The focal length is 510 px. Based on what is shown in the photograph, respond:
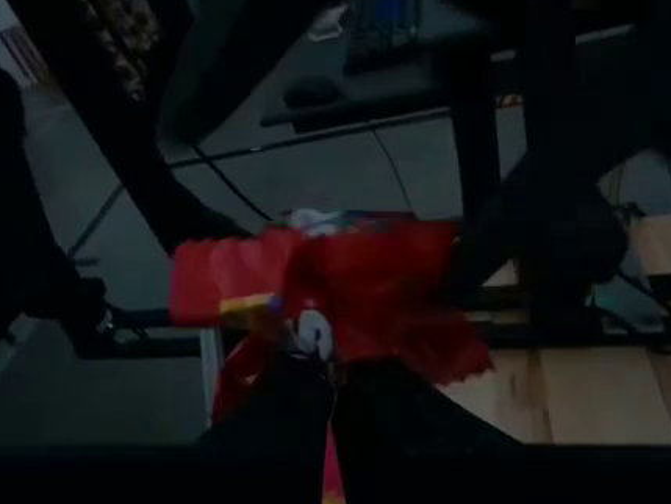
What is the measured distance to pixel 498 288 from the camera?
60.4cm

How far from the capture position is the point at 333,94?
3.312ft

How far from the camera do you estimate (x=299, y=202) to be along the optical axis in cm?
246.5

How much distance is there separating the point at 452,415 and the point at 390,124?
2832 millimetres

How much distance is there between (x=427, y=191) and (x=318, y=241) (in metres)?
2.212

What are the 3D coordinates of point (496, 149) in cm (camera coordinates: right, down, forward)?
(30.2, -19.4, 100.2)

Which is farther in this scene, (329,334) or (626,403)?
(626,403)

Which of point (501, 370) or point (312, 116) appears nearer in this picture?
point (501, 370)

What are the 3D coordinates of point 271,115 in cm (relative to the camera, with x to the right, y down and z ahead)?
(-13.3, -27.9, 103.1)

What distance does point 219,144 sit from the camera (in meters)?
3.237

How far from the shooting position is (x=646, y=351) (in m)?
0.522

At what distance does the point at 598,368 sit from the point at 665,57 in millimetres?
473

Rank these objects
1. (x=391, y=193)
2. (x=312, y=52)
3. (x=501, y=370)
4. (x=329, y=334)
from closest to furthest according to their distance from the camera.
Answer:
(x=329, y=334)
(x=501, y=370)
(x=312, y=52)
(x=391, y=193)

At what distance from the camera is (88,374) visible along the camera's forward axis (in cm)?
188.6

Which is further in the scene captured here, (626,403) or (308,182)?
(308,182)

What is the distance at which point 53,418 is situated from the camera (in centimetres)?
175.3

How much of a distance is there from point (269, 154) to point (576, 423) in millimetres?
2617

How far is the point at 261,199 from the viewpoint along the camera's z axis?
2.583 metres

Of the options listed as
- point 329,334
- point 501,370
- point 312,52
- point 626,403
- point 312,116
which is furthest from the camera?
point 312,52

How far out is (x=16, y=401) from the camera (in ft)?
6.131

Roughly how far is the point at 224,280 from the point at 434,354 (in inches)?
1.80

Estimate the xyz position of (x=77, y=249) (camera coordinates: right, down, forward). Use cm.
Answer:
(-145.9, -1.4, 272.8)

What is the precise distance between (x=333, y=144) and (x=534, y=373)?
236.8 centimetres
